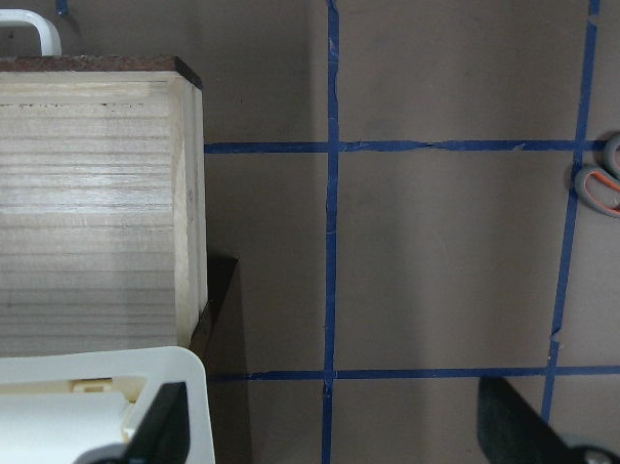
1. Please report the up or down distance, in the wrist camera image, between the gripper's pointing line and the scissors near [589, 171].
up 69 mm
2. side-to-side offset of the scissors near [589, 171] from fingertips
right 270 mm
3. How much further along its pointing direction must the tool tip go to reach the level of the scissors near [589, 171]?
305 mm
